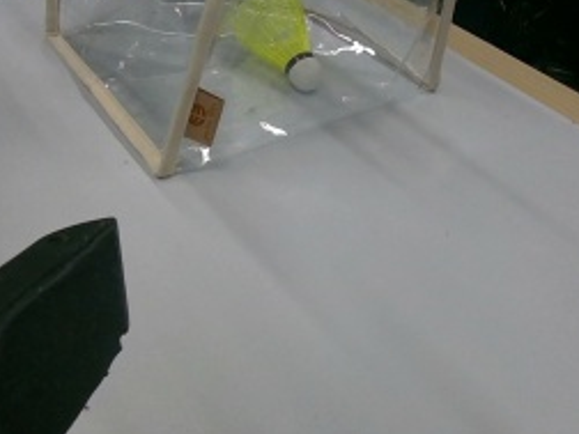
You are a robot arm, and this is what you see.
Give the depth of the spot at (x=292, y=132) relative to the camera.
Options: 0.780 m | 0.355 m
0.355 m

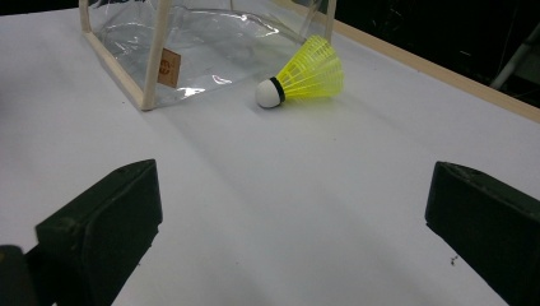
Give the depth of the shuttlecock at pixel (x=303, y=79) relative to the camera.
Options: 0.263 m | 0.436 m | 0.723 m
0.263 m

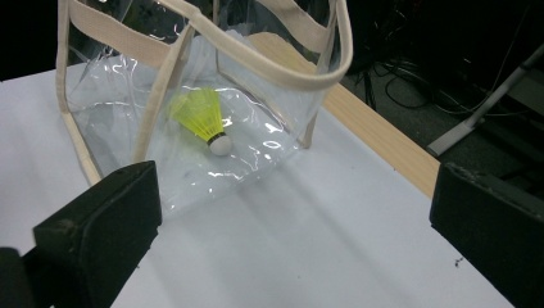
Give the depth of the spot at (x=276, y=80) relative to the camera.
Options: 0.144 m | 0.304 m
0.144 m

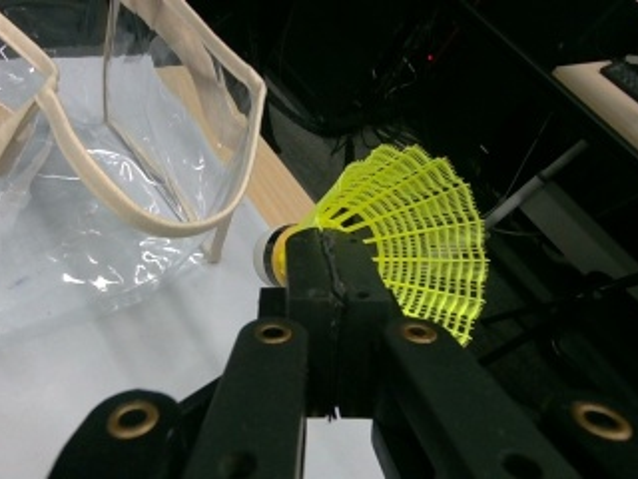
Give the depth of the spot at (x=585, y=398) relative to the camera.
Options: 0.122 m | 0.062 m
0.062 m

